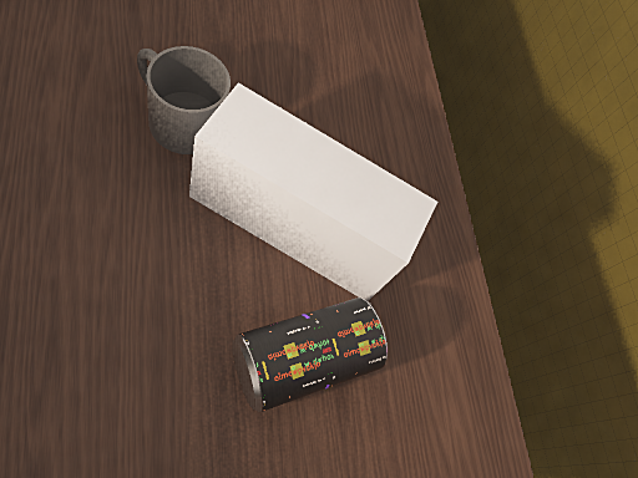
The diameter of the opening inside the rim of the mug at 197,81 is 7.0 centimeters.
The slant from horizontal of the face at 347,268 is 90 degrees.
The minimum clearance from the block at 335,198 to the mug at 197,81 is 1.1 centimeters.
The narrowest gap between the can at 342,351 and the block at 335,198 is 1.9 centimeters.
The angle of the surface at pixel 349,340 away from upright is 81 degrees.
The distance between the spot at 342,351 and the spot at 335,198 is 12.6 centimeters.
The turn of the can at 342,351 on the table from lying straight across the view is 21 degrees.
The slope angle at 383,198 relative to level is 0 degrees.
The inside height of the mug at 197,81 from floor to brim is 6.5 centimeters.
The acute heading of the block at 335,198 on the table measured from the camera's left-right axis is 28 degrees.
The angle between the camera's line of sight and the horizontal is 62 degrees.
